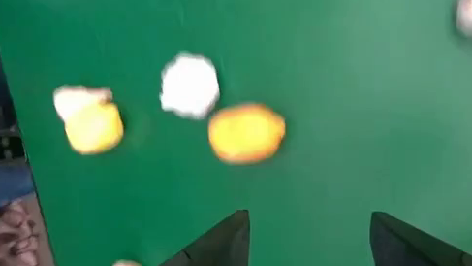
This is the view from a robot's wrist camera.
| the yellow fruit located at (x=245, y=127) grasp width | 7.3 cm |
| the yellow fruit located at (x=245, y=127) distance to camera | 28.9 cm |
